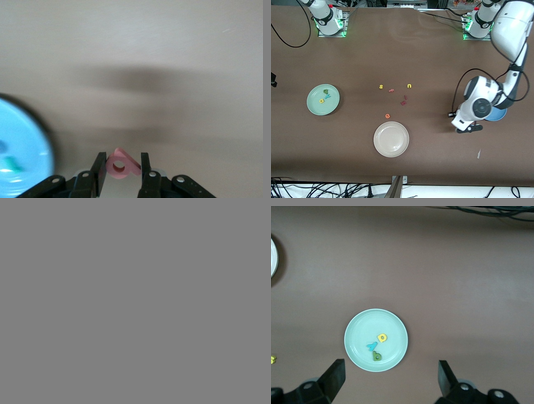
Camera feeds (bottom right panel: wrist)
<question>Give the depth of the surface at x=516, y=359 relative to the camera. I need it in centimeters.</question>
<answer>52.3 centimetres</answer>
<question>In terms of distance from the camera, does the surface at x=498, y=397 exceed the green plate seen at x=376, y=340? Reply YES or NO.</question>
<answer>NO</answer>
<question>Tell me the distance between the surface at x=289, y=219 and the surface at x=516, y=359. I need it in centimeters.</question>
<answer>87.2 centimetres</answer>
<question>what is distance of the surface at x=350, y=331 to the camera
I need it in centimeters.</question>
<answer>50.3 centimetres</answer>
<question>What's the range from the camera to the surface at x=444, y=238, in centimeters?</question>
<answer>51.6 centimetres</answer>
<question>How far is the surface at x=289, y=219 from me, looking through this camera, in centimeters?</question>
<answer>51.3 centimetres</answer>
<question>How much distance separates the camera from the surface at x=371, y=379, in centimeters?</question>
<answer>52.4 centimetres</answer>
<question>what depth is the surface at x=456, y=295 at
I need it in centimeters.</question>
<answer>51.9 centimetres</answer>
